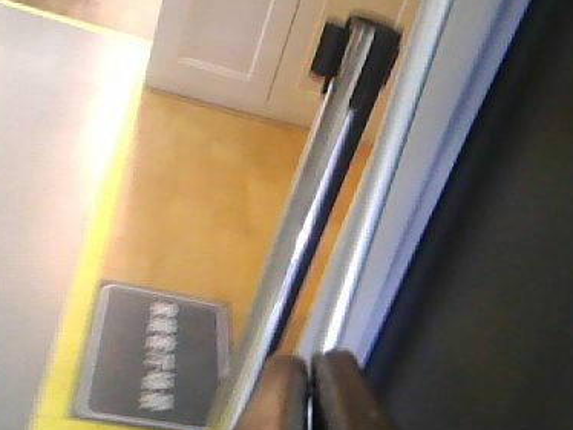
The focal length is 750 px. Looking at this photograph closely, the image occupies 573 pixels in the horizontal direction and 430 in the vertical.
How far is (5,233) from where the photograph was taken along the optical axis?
178.0cm

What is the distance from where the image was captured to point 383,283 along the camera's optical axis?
38.53 inches

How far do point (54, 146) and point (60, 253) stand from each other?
624mm

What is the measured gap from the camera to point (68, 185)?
6.850ft

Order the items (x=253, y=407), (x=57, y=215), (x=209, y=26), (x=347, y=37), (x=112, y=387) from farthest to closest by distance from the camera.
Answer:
(x=209, y=26) > (x=57, y=215) > (x=112, y=387) > (x=347, y=37) > (x=253, y=407)

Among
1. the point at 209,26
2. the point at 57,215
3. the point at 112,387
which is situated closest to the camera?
the point at 112,387

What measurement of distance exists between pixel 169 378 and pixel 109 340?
0.148 m

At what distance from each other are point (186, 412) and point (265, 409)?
1384 mm

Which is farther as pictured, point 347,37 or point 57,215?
point 57,215

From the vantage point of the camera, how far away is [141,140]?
2499mm

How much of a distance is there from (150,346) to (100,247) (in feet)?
1.212

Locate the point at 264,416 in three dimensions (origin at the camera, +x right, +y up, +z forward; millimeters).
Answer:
(-3, -25, 93)

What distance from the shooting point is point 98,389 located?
1.463 metres

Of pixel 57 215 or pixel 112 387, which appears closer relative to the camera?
pixel 112 387

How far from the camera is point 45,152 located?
221.9 cm

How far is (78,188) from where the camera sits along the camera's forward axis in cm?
210.0

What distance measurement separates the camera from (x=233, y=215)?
2.233 metres

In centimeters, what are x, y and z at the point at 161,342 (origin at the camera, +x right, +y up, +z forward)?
(-26.8, -27.2, 162.8)

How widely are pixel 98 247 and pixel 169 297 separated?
23.0cm

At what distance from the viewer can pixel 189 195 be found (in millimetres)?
2281

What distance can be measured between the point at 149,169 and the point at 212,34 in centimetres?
73.6

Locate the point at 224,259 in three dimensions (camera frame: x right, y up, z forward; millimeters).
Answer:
(-166, -118, 2019)
